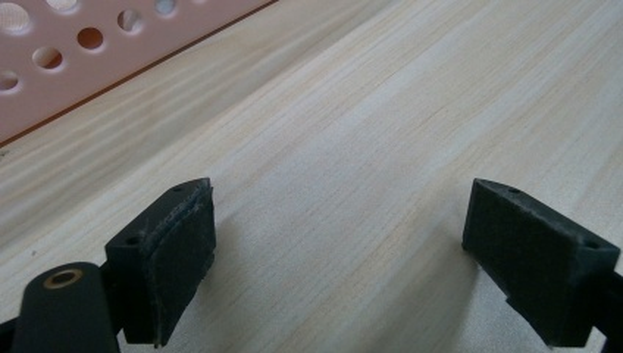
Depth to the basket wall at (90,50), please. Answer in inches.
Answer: Close to 4.5 inches.
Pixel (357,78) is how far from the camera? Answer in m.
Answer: Estimated at 0.137 metres.
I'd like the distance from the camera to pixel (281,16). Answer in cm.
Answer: It's roughly 15.7 centimetres from the lens.
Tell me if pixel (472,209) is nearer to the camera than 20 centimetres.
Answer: yes
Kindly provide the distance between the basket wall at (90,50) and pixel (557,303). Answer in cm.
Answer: 15.7 centimetres or so.
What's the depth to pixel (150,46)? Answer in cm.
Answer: It's about 13.0 centimetres away.
